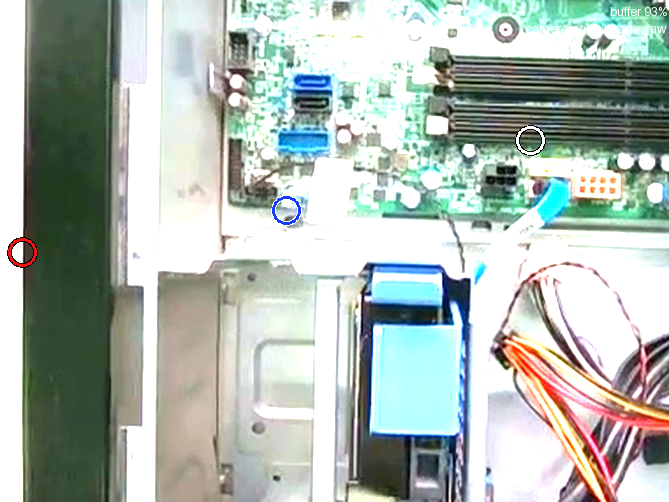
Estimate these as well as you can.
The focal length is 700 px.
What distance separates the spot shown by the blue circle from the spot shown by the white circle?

11.2 centimeters.

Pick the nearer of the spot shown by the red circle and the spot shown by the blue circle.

The spot shown by the red circle.

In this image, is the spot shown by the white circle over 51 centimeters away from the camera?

Nope.

